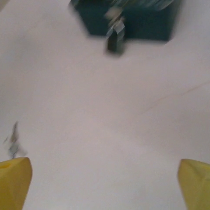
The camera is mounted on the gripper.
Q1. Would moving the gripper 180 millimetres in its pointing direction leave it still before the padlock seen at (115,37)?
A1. Yep.

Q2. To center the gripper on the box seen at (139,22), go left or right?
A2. right

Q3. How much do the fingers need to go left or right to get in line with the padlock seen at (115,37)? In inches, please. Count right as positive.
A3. 0.7

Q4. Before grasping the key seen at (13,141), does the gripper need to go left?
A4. Yep.

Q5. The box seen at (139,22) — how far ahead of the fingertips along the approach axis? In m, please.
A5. 0.227

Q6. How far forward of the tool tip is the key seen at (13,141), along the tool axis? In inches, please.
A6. 7.0

